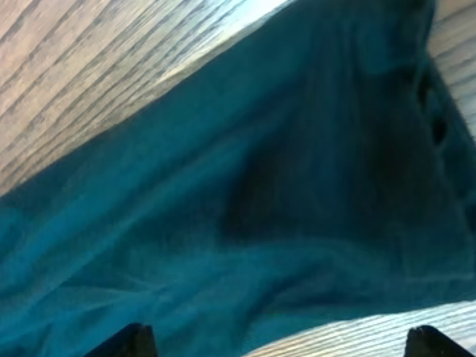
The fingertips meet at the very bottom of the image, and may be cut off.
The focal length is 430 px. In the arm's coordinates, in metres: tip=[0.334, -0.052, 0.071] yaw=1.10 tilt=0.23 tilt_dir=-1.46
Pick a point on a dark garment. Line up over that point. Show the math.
Dark garment: pixel (280, 207)
Going straight down, the gripper lands at: (316, 192)
Gap right in the picture ≈ -0.013 m
Gap up in the picture ≈ -0.008 m
Picture right, in the arm's axes = (cos(yaw), sin(yaw)) = (cos(1.10), sin(1.10)) = (0.454, 0.891)
Picture up, in the arm's axes = (-sin(yaw), cos(yaw)) = (-0.891, 0.454)
Move = gap right × picture right + gap up × picture up = -0.013 × (0.454, 0.891) + (-0.008) × (-0.891, 0.454) = (0.001, -0.015) m
Target = tip + move = (0.334, -0.052) + (0.001, -0.015) = (0.335, -0.067) m
Length of the move = √(0.001² + (-0.015)²) = 0.015 m
Lined up already (within 0.02 m)? 0.015 < 0.02, so yes
